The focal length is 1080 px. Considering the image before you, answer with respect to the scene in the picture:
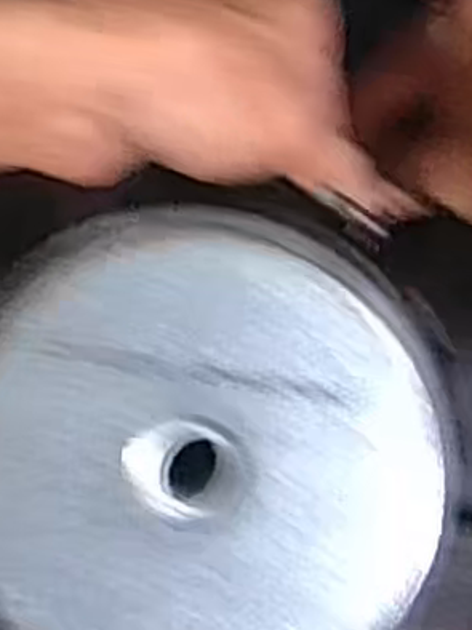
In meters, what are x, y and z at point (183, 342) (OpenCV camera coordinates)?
(-0.014, 0.007, 0.293)

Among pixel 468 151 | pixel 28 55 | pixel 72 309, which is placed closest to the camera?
pixel 28 55

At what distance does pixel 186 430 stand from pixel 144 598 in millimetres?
46

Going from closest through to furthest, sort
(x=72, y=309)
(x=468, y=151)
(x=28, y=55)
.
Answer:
(x=28, y=55) < (x=72, y=309) < (x=468, y=151)

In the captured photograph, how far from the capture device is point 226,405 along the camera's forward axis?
0.30 meters

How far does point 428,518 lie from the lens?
0.967 feet

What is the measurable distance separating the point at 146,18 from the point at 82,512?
13.1 centimetres

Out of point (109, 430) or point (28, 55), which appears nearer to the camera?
point (28, 55)

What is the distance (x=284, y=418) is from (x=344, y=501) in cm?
2.7

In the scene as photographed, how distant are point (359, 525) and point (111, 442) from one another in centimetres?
7.0

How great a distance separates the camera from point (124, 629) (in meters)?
0.30

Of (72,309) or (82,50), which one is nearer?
(82,50)

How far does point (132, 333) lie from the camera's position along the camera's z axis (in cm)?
29.1

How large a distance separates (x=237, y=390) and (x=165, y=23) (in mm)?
101

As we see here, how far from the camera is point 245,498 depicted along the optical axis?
29.8 cm

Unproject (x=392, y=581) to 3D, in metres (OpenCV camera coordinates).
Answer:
(0.042, 0.070, 0.296)

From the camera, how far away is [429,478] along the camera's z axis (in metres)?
0.29

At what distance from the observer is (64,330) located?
0.29m

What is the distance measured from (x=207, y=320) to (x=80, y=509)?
0.197ft

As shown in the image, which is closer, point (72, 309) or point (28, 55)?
point (28, 55)

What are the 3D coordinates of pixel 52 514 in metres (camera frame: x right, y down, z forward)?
(-0.049, 0.052, 0.292)

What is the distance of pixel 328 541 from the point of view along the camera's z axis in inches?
11.71

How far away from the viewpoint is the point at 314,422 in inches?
11.62
